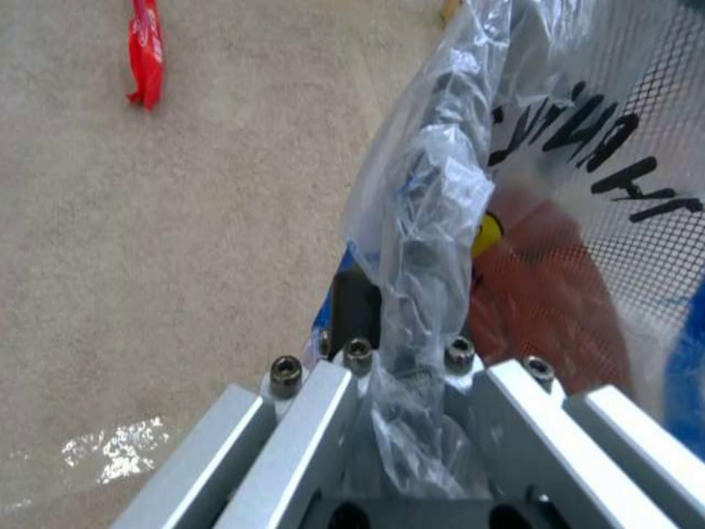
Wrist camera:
Q1. Report the depth value at pixel x=591, y=44.
A) 3.8 inches
B) 8.0 inches
C) 5.5 inches
A1. C)

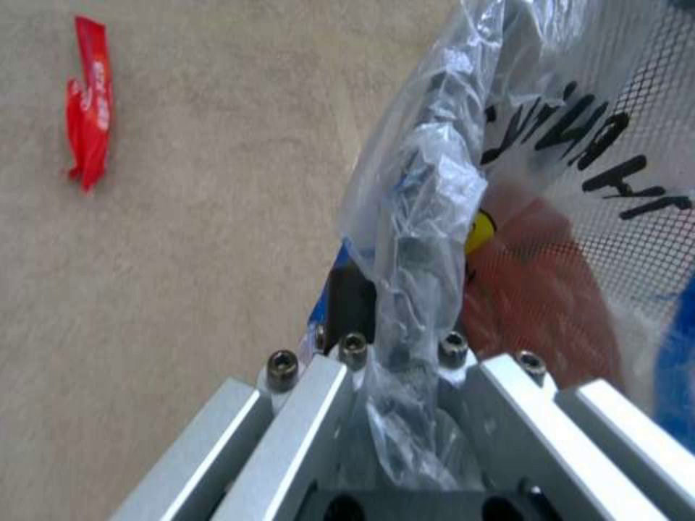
Q2. Report the depth value at pixel x=534, y=315.
A) 6.1 inches
B) 17.2 inches
C) 12.1 inches
D) 8.6 inches
A2. D)

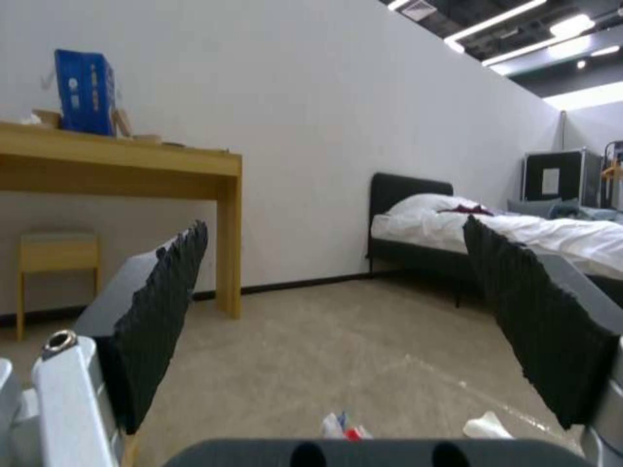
Q3. Report the depth value at pixel x=535, y=45.
A) 959.3 inches
B) 1746.9 inches
C) 526.7 inches
D) 289.2 inches
A3. D)

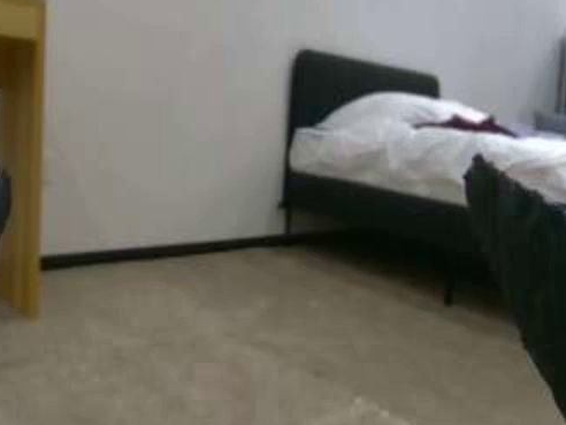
Q4. Report the depth value at pixel x=268, y=409.
A) 111.2 inches
B) 29.3 inches
C) 57.1 inches
A4. C)

